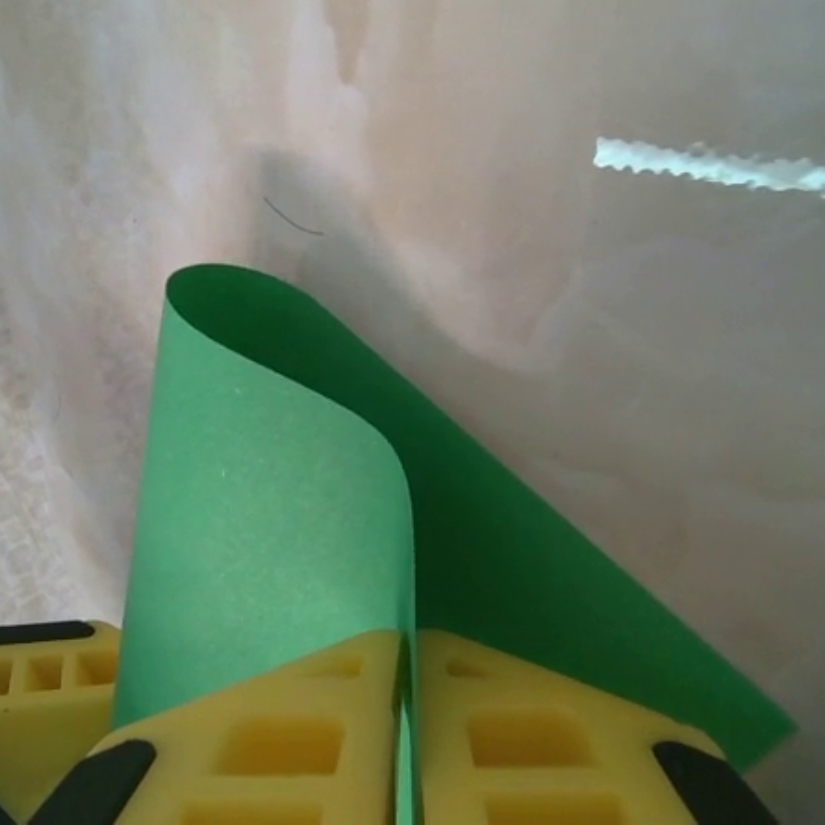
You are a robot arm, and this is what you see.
Input: Sideways, where's the thin bright green paper sheet seen at (x=321, y=508) compared to the fingertips? (Unit: metres)
Output: Laterally, the thin bright green paper sheet seen at (x=321, y=508) lies away from the gripper tips by 0.012m to the left.
Input: how far forward must the claw go to be level with the thin bright green paper sheet seen at (x=321, y=508)
(Unit: metres)
Output: The forward distance from the fingertips along the tool axis to the thin bright green paper sheet seen at (x=321, y=508) is 0.015m.
